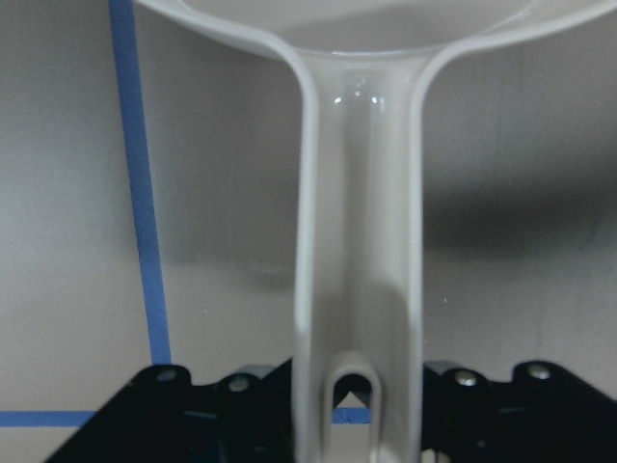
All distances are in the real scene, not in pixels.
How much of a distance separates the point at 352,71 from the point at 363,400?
0.118 metres

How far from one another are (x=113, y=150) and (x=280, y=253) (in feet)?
0.281

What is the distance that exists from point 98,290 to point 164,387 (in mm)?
130

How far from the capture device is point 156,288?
0.213m

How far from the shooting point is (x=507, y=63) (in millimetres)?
190

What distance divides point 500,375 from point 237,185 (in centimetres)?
16.0

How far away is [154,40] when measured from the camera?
0.607ft

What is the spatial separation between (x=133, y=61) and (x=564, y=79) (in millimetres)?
182

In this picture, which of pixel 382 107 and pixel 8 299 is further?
pixel 8 299

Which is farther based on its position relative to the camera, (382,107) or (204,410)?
(382,107)

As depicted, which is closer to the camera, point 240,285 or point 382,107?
point 382,107

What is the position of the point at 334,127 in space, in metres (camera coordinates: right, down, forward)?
(0.007, -0.038, 0.167)

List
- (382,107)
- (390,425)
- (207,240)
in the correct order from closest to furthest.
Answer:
1. (390,425)
2. (382,107)
3. (207,240)

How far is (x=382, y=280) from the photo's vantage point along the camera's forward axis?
15.4cm

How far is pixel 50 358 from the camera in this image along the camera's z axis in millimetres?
221

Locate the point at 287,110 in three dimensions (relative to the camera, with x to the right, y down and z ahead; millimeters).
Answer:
(-12, -51, 193)

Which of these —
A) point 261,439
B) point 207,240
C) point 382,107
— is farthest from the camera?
point 207,240

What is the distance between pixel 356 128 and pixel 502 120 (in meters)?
0.070

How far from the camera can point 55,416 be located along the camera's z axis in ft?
0.752

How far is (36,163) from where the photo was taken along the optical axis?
19.8 cm

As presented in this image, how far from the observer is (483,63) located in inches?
7.47

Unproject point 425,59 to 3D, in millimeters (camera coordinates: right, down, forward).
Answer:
(45, -70, 184)

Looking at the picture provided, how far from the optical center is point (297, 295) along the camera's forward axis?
139 millimetres
